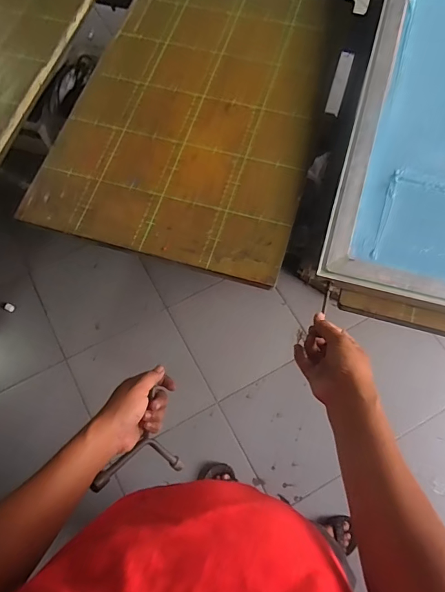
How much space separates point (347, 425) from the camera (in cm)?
43.1

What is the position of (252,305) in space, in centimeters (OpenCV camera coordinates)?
(11.1, 3.6, 150.0)

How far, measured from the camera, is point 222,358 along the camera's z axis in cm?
147.6

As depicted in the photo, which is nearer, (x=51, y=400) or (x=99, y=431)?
(x=99, y=431)

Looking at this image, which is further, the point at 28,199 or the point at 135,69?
the point at 135,69

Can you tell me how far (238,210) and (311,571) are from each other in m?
0.458

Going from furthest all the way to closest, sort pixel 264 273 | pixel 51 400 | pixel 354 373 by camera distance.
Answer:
pixel 51 400, pixel 264 273, pixel 354 373

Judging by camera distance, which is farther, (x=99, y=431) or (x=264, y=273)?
(x=264, y=273)

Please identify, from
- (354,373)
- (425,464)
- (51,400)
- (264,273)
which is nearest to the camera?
(354,373)

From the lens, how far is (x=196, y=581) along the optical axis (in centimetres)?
25.9

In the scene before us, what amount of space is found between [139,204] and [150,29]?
36.0 cm

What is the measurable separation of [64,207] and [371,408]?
0.505 metres

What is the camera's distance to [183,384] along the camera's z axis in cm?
145.8

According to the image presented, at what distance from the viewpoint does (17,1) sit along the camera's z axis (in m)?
0.783

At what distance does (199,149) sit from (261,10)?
31.8 centimetres

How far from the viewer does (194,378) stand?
1.468 m

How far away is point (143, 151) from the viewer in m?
0.660

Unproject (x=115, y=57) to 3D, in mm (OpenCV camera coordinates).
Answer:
(-183, -407, 733)

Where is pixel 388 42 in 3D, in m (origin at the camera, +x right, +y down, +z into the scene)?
(0.257, -0.392, 0.653)

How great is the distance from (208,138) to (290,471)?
1071 millimetres

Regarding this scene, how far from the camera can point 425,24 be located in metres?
0.687

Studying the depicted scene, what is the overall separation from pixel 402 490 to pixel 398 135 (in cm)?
50.7

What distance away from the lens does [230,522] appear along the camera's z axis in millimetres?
318
